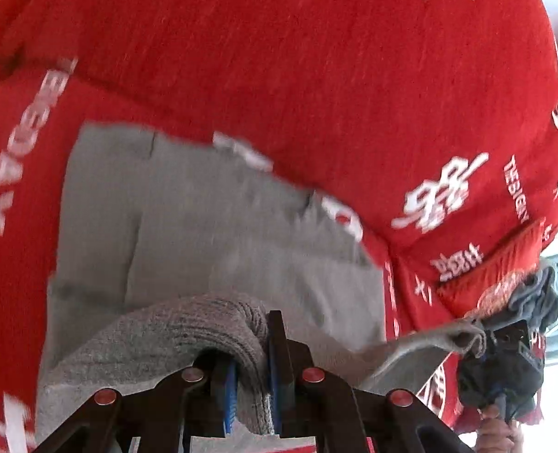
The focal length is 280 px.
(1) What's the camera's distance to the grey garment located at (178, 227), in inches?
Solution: 9.7 in
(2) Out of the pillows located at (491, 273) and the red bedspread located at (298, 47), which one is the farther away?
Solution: The pillows
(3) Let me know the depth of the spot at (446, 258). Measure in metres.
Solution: 0.647 m
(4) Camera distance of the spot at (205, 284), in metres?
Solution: 0.237 m
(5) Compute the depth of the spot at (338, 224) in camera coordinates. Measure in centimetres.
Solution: 43.1 cm
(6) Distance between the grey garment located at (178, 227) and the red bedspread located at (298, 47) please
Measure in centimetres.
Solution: 20.9 cm
